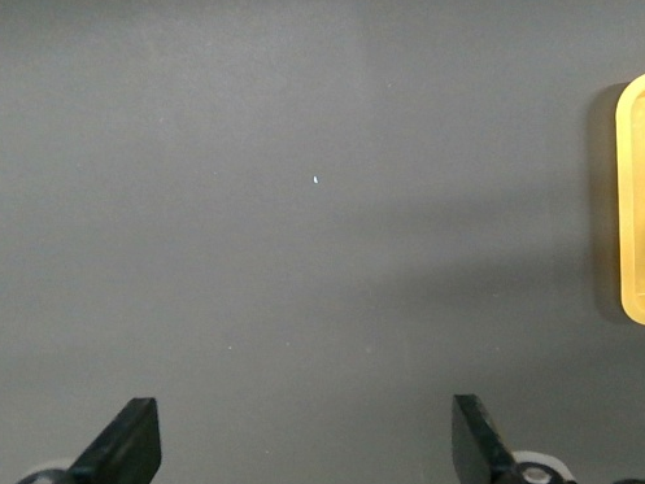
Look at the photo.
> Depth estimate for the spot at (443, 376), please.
approx. 583 mm
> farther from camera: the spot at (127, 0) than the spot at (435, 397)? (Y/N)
N
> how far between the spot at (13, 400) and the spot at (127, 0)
approx. 483 mm
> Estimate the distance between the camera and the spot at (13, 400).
approx. 619 mm
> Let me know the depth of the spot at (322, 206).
approx. 541 mm
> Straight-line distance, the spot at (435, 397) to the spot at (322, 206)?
approx. 263 mm
